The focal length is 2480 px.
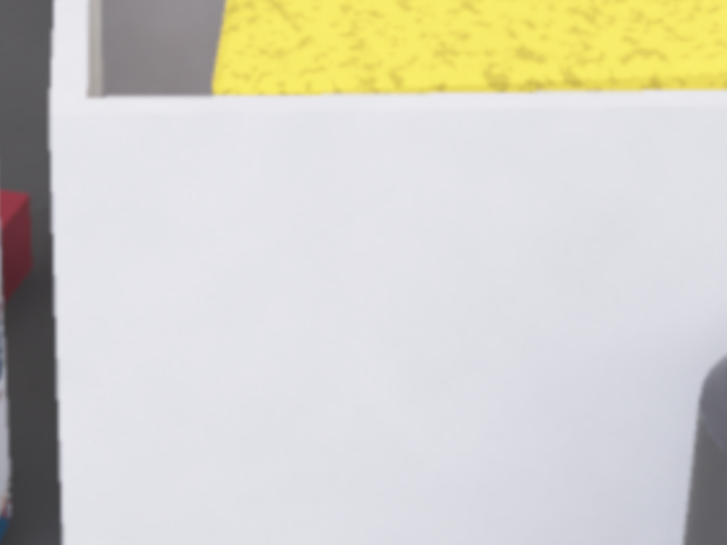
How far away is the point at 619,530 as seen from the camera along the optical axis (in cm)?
44.7

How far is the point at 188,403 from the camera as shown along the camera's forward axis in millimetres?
425

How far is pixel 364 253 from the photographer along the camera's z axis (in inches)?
16.29

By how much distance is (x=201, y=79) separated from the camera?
719 mm
